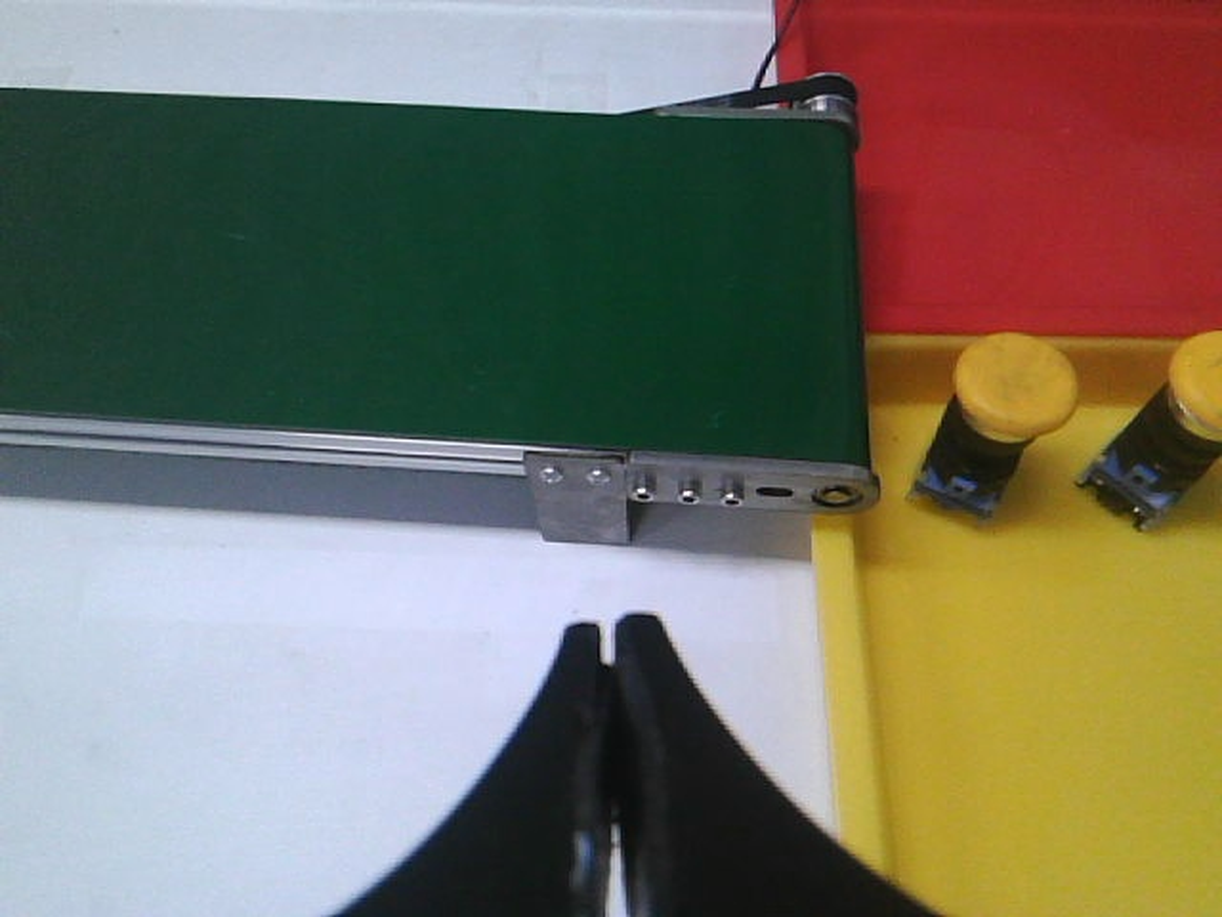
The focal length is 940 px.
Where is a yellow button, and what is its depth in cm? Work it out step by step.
Position in the image: (1016, 383)
Opposite edges: (955, 386), (1075, 386)
Span in pixels = 1075 − 955 = 120 px
Actual span ≈ 3.7 cm
Depth = focal length × actual span ÷ span in pixels = 940 × 3.7 ÷ 120 = 29.0 cm
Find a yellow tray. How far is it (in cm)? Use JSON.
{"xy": [1024, 663], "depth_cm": 33.1}
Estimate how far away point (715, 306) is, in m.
0.325
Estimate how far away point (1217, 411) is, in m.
0.293
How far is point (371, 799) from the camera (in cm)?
31.9
